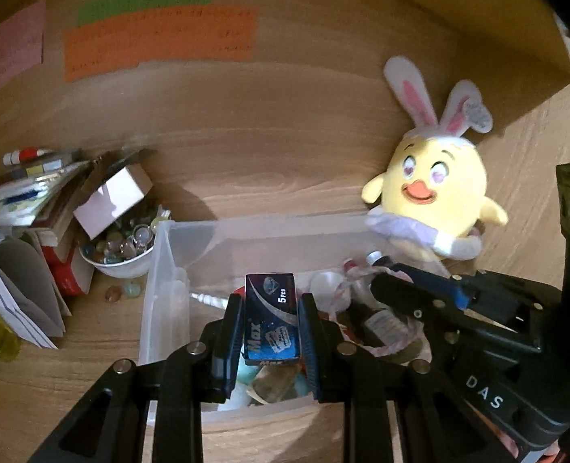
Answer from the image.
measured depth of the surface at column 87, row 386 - 132 mm
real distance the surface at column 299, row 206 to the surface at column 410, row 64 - 261 mm
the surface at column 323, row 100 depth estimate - 269 mm
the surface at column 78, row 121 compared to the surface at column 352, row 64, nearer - the surface at column 78, row 121
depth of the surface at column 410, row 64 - 238 mm
